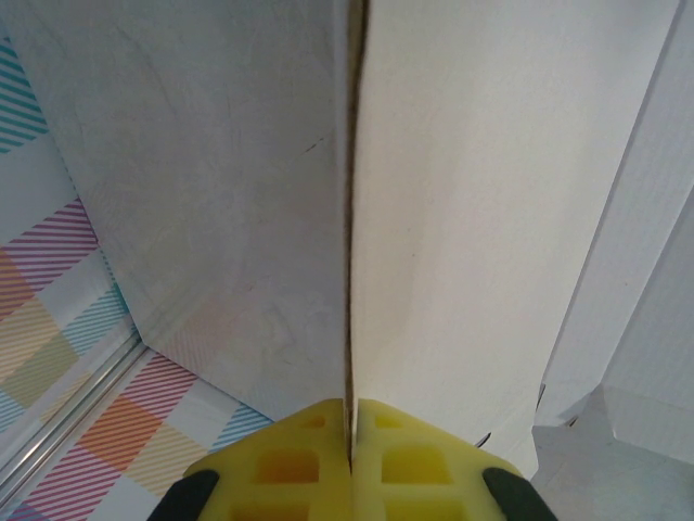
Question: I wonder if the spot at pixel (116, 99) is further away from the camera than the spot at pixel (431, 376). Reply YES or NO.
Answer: YES.

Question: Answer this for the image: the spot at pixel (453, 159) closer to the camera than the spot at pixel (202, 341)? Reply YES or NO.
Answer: YES.

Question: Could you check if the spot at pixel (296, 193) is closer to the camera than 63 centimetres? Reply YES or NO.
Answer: YES.

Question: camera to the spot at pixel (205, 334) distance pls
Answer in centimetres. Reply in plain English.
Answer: Maybe 53.7 centimetres.

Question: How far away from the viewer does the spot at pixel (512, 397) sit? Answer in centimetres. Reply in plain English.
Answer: It's roughly 19.4 centimetres from the lens.

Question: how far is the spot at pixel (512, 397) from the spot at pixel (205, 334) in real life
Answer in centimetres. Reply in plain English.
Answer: Approximately 42.6 centimetres.

